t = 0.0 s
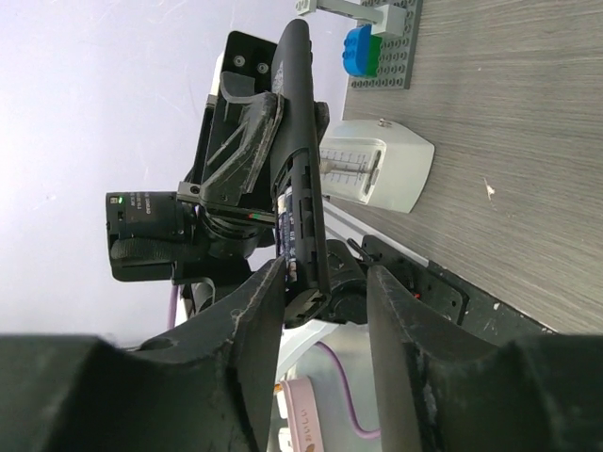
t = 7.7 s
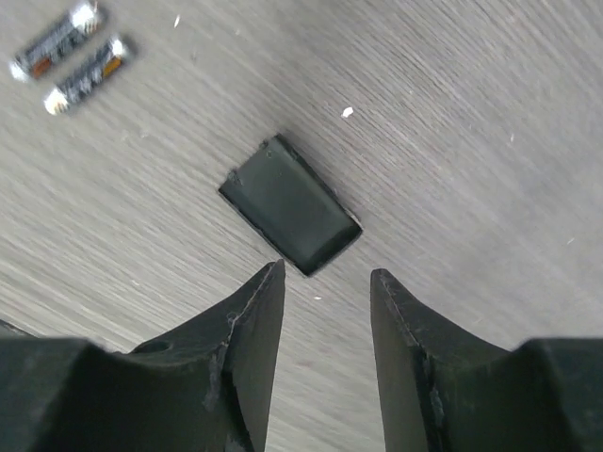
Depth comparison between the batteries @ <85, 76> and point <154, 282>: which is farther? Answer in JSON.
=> {"value": "point <154, 282>"}
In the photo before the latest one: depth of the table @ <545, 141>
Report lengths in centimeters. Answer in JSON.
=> {"value_cm": 34.1}
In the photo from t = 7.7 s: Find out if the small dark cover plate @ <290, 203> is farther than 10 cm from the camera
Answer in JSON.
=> {"value": true}
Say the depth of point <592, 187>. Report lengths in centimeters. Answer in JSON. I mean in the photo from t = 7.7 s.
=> {"value_cm": 19.9}
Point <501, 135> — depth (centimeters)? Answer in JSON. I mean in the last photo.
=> {"value_cm": 19.0}
